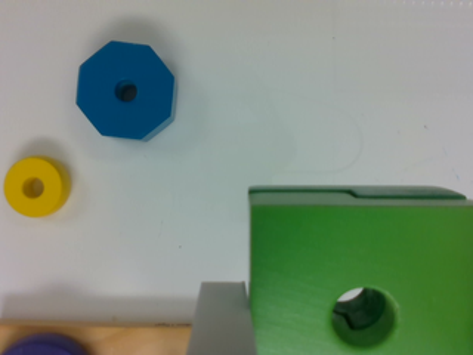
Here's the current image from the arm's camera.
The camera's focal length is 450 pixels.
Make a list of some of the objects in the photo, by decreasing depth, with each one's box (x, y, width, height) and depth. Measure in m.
1. yellow ring: [4, 157, 67, 60]; 0.361 m
2. blue octagonal block: [77, 41, 99, 100]; 0.359 m
3. wooden board: [0, 322, 191, 33]; 0.347 m

